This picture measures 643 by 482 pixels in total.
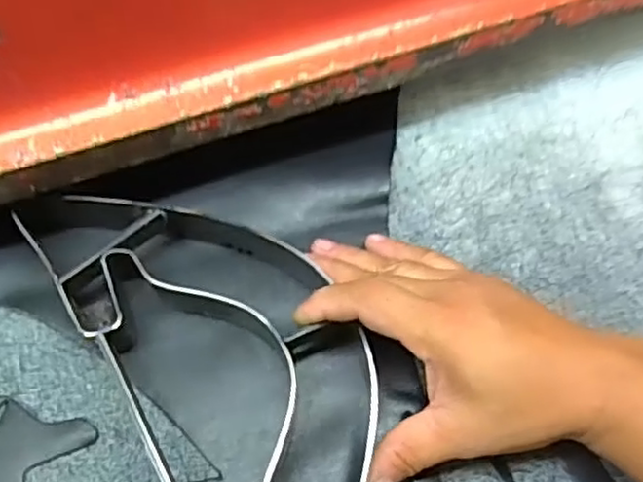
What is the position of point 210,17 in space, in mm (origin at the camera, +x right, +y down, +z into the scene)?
(-50, -101, 332)

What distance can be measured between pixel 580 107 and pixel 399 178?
12.3cm

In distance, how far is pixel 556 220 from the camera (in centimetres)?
39.2

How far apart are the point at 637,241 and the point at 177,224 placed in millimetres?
257

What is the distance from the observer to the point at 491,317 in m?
0.300

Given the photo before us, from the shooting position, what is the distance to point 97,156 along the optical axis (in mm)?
344

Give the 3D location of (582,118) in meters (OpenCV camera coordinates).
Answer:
(0.158, -0.072, 0.426)

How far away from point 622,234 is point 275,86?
0.682ft

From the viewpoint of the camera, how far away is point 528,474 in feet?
1.083

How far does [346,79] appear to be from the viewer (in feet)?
1.187

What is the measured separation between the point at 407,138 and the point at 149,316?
7.14 inches

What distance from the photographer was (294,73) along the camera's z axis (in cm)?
35.3

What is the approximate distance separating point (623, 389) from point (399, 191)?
0.555 feet

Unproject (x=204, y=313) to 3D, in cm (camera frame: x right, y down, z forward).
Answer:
(-6.2, 3.9, 36.6)

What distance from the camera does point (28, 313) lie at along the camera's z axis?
1.211ft

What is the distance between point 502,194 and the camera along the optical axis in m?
0.401

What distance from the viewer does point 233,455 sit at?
13.22 inches

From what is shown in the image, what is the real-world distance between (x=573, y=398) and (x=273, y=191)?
0.202 meters
